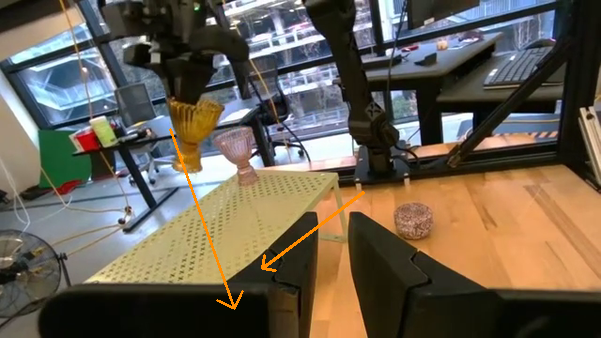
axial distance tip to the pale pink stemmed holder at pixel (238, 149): 39.0 cm.
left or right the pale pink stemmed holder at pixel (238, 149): Left.
